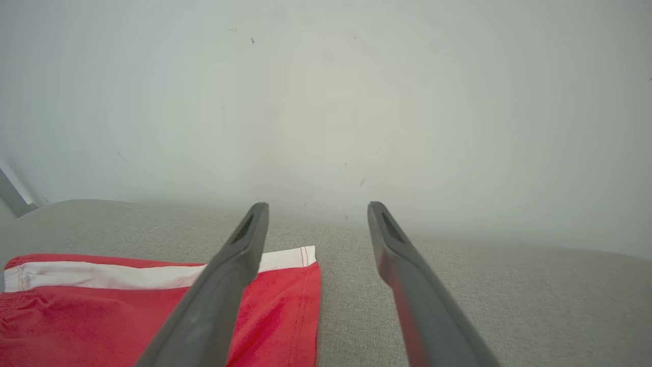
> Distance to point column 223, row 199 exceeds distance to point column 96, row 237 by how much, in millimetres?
233 mm.
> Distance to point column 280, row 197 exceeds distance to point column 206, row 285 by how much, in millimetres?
466 mm.
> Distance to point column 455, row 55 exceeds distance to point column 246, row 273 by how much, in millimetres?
254 mm.
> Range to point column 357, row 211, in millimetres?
508 mm.
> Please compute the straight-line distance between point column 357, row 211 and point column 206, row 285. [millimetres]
452 mm.
